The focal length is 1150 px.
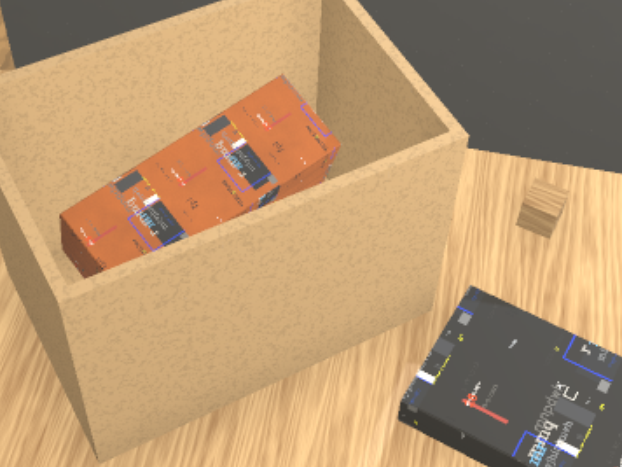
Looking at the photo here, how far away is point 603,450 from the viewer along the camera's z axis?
2.824 ft

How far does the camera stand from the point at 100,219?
77.4 cm

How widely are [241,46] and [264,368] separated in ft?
0.827

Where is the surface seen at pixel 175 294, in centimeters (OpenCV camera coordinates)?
(-8.9, 4.0, 75.7)

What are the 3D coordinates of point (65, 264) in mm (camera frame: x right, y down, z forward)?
(-209, 27, 982)

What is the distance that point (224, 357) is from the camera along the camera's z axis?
0.852m

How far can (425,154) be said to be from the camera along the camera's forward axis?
784 mm

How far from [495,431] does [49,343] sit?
342 millimetres

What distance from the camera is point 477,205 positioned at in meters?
1.040

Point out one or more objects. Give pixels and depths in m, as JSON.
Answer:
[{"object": "book", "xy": [540, 406], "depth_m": 0.881}, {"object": "cube", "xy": [542, 209], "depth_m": 0.998}, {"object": "box", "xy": [203, 179], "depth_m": 0.798}]

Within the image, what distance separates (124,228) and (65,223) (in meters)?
0.039

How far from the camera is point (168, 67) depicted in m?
0.879

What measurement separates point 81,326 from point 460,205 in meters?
0.426

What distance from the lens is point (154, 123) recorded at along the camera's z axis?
36.14 inches

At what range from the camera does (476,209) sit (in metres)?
1.037
